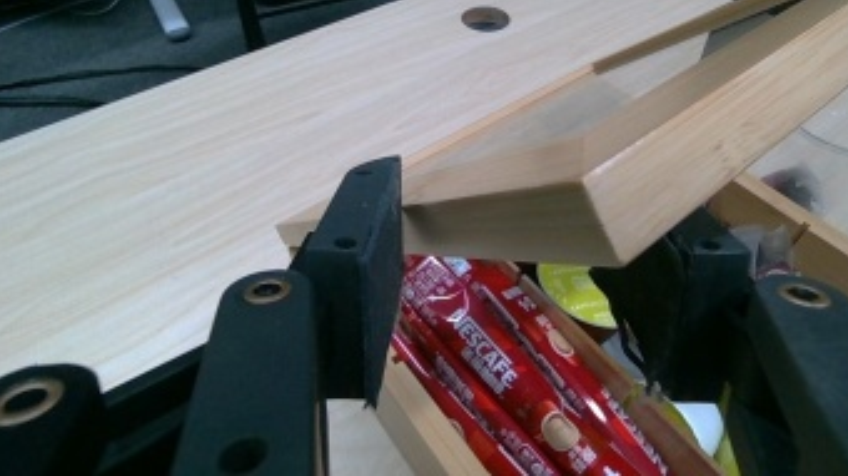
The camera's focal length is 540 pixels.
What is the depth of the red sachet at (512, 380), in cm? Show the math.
Real size ≈ 2.0 cm
Opposite edges: (496, 395), (533, 362)
Size in the image = √((533 - 496)² + (395 - 362)²) = 50 px
Depth = focal length × real size / size in the image = 540 × 2.0 / 50 = 21.6 cm
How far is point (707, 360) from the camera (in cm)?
7.5
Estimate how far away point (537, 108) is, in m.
0.327
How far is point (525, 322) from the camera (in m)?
0.236
